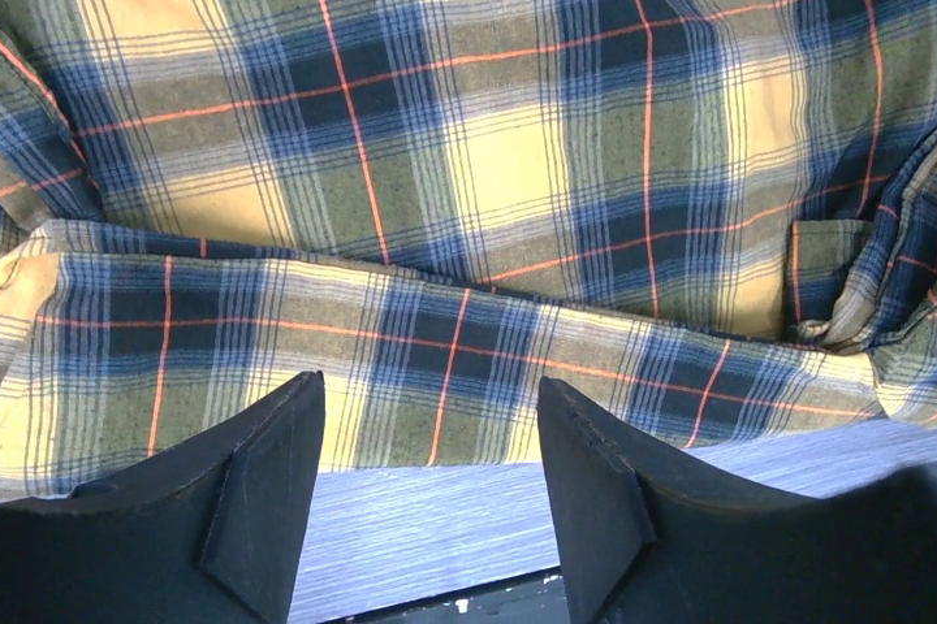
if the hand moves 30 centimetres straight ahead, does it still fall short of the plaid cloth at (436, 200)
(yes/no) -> No.
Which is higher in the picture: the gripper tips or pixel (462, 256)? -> Pixel (462, 256).
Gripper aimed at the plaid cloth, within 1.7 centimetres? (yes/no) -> No.
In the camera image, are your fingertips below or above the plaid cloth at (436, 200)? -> Below.
